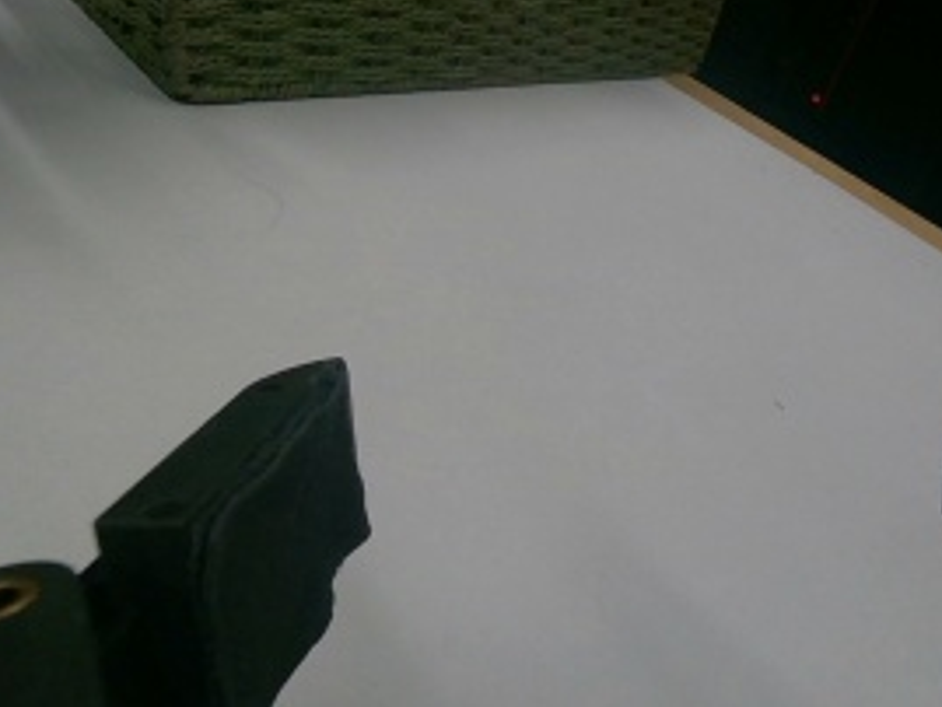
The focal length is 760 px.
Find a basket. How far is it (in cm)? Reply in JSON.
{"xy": [250, 12], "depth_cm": 31.2}
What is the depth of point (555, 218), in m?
0.33
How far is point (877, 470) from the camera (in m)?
0.27
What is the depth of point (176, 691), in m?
0.06
